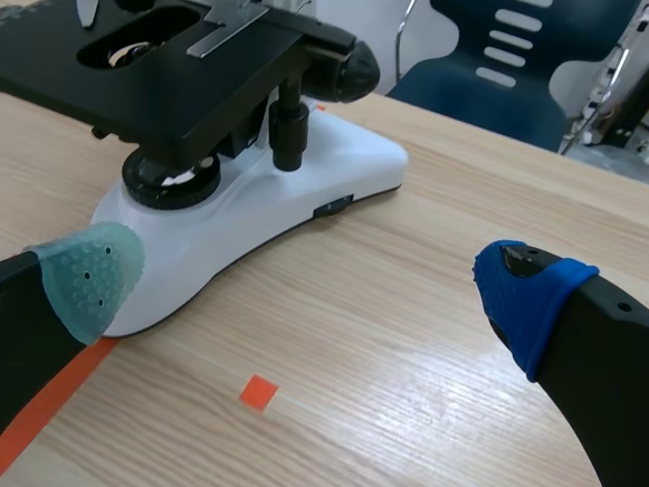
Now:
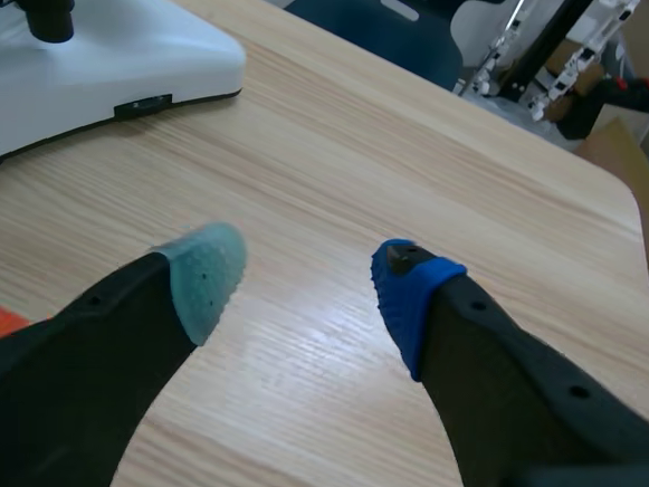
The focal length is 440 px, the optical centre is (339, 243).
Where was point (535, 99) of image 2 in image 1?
[644, 143]
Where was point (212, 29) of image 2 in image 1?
[379, 138]
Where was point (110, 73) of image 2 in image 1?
[314, 185]
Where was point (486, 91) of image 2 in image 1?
[588, 140]
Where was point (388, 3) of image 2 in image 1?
[484, 75]
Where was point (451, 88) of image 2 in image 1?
[556, 149]
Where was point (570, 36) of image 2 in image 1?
out of view
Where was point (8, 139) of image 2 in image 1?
[248, 243]
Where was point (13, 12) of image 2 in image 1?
[256, 151]
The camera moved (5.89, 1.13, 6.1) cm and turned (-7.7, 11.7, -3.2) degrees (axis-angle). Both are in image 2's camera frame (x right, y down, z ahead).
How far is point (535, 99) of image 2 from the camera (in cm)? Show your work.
Same point in image 1: (644, 143)
Lens distortion: small
Without the rotation = (644, 143) rotated by (7.7, -11.7, 3.2) degrees = (540, 107)
Parallax in y = 107 - 99 = 8 px, too small to triangulate
Estimated depth ≈ 165.8 cm
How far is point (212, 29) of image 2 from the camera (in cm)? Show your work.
Same point in image 1: (379, 138)
Lens distortion: small
Without the rotation = (379, 138) rotated by (7.7, -11.7, 3.2) degrees = (296, 73)
Parallax in x = 296 - 212 = 84 px
Pixels from centre = 296 - 339 = -43 px
Depth = (focal length · move right - pixels from centre · move ahead) / parallax = (440 · 5.89 - (-43) · 6.1) / 84 = (2591.6 - (-262.3)) / 84 = 2853.9 / 84 = 34.0 cm
